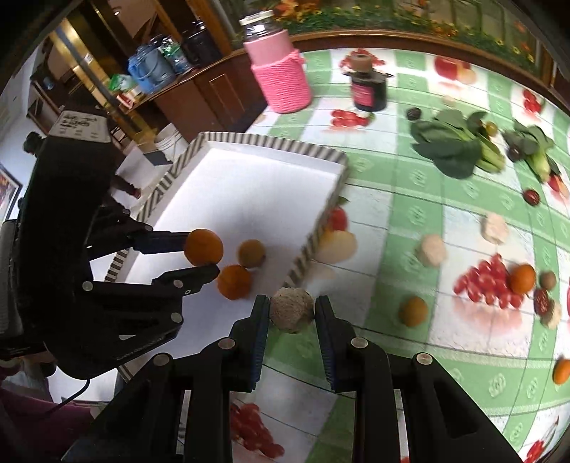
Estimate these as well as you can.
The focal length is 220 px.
| camera-to-surface at 244,132 distance (m) | 0.343 |
| the surface at 261,243 distance from the surface at 244,132 (m) | 0.232 |
| the surface at 321,394 camera depth (m) | 0.142 |
| depth of the surface at 261,243 (m) | 0.204 |
| farther item, the surface at 257,141 vs the surface at 206,125 | surface at 206,125 |
| the surface at 419,203 camera distance (m) | 0.196 |
